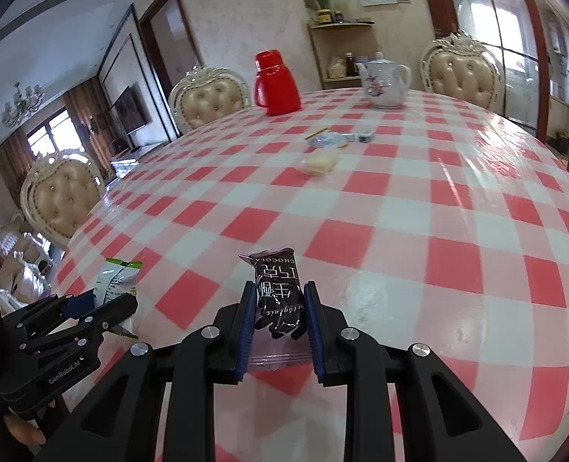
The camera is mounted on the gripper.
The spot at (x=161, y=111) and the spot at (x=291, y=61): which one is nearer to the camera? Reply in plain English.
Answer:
Comparing the spot at (x=161, y=111) and the spot at (x=291, y=61), the smaller distance from the camera belongs to the spot at (x=291, y=61).
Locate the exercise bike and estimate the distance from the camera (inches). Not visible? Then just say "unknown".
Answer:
unknown
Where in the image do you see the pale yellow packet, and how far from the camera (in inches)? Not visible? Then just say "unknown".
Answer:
(x=320, y=163), 13 in
